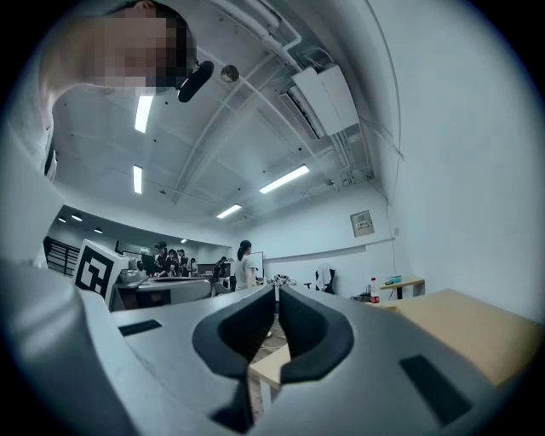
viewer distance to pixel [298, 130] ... 2.1 m
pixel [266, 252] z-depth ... 4.4 m
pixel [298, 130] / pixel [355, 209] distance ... 2.2 m
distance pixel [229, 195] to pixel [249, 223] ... 1.7 m
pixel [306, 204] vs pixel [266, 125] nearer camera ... Pixel [266, 125]
